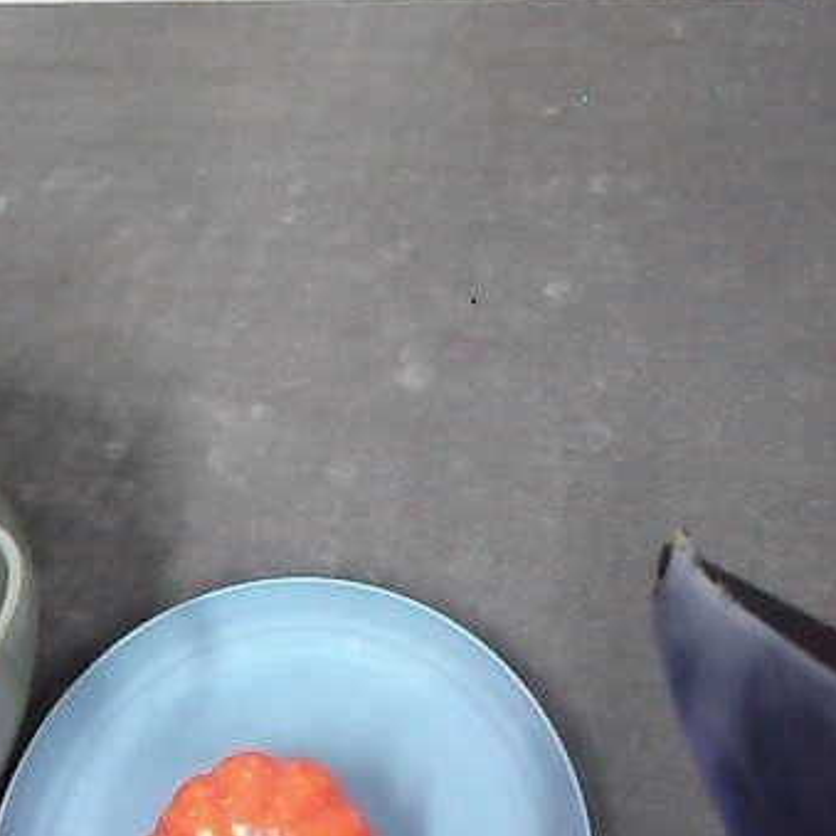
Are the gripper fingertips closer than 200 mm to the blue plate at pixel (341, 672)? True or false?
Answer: false
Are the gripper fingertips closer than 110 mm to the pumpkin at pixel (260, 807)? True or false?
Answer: false
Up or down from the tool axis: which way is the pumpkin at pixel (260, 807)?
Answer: down
